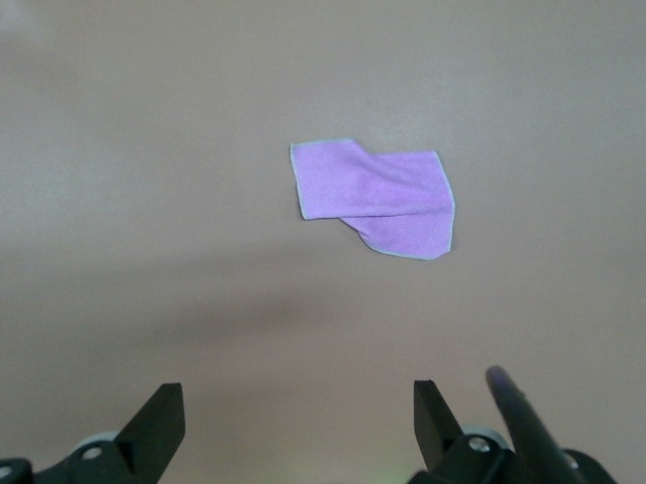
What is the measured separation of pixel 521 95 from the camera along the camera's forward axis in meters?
0.589

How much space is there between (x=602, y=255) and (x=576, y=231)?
0.059m

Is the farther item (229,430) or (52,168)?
(229,430)

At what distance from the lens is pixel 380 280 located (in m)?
0.631

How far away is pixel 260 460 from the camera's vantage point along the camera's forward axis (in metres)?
0.677

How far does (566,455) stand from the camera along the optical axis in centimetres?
9.5

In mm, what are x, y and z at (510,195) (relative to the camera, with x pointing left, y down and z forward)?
(-290, -76, 610)

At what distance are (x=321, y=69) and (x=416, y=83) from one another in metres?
0.145

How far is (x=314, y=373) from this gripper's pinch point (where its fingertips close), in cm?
51.5

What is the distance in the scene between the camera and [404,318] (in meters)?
0.639

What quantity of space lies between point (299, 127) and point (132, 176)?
0.899 ft

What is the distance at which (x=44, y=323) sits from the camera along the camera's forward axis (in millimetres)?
646

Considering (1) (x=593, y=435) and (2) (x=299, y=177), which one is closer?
(2) (x=299, y=177)

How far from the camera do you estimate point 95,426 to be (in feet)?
2.200

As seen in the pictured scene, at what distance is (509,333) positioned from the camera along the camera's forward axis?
0.641 meters

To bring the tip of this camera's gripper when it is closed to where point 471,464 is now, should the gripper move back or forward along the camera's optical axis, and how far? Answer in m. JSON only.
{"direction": "back", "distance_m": 0.068}

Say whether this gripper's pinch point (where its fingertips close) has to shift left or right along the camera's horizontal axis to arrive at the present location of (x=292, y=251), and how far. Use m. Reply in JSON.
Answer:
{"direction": "left", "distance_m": 0.042}

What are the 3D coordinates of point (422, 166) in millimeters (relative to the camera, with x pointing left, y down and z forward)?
(-150, -119, 604)

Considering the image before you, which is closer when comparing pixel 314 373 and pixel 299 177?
pixel 299 177

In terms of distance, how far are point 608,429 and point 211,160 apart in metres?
0.801

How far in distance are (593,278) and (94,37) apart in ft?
2.840

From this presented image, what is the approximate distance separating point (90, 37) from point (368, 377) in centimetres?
69.0

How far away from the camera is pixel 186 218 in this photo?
0.621 m

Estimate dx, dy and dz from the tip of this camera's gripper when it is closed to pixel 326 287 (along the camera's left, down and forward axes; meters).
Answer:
(-0.013, 0.012, 0.470)

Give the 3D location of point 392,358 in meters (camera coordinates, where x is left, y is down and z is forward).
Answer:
(-0.111, 0.191, 0.649)
